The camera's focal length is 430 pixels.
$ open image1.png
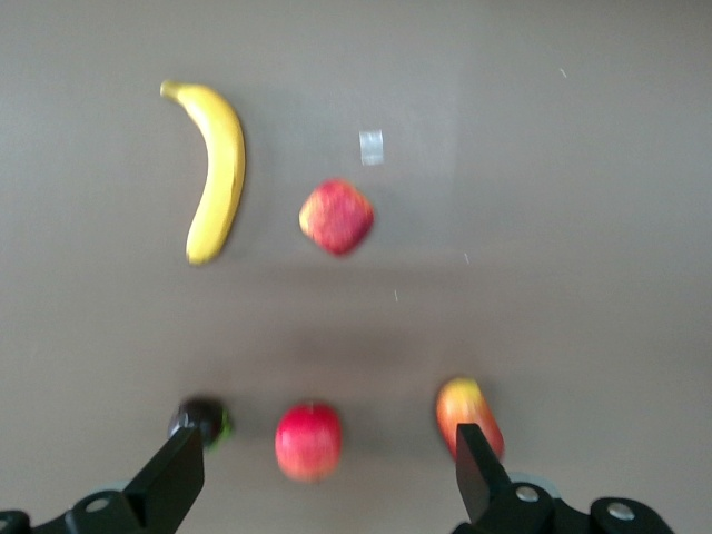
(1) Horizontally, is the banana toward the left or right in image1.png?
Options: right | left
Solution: left
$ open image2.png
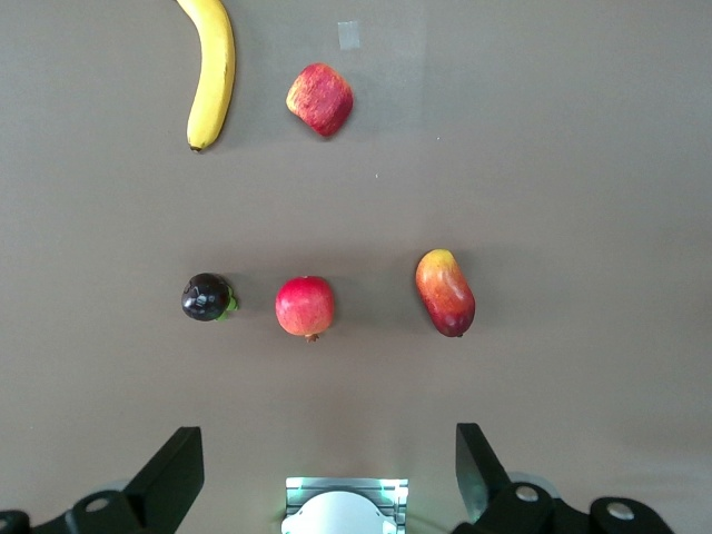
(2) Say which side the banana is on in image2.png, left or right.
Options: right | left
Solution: left
